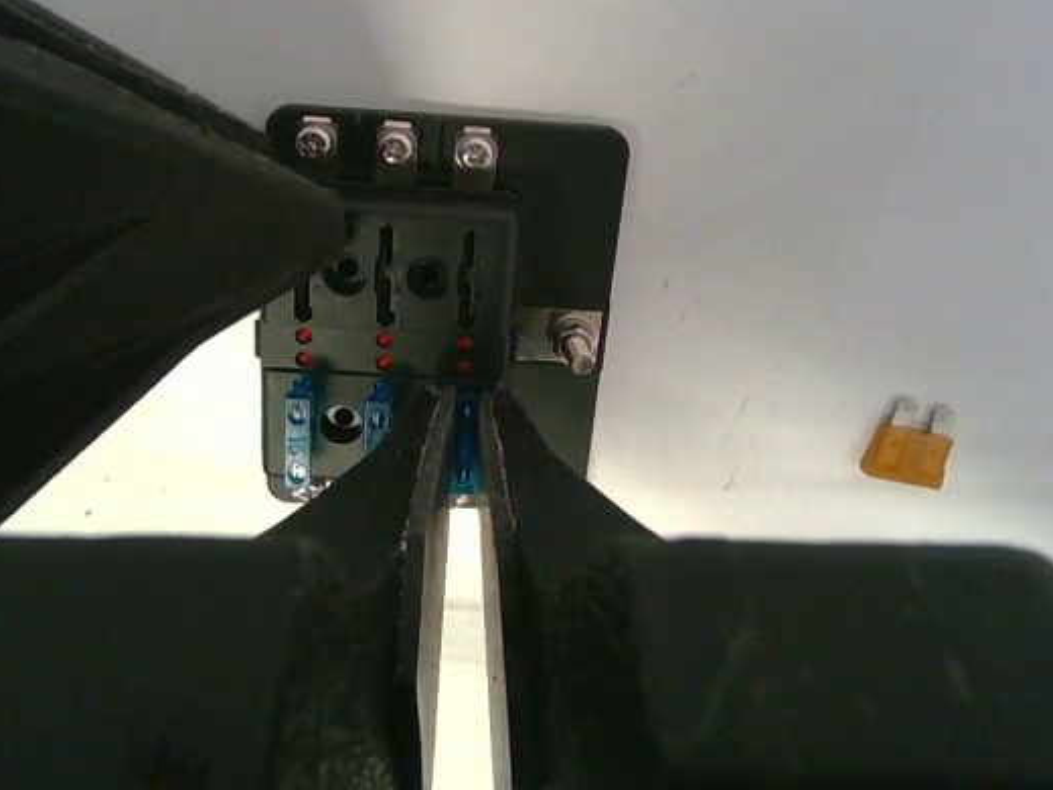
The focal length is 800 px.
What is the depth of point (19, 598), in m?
0.032
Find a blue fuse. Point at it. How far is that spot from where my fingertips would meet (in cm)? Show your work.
Where the fingertips would meet: at (449, 405), depth ≈ 14.9 cm
Blue fuse: at (300, 400), depth ≈ 15.3 cm
Forward = object depth - fingertip depth = 15.3 - 14.9 = 0.4 cm
Right of the fingertips ≈ -2.9 cm
Down from the fingertips ≈ -0.1 cm
Distance = sqrt(forward^2 + right^2 + down^2) = sqrt(0.4^2 + (-2.9)^2 + (-0.1)^2) = 2.9 cm
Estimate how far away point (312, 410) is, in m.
0.155
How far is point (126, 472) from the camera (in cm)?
17.8
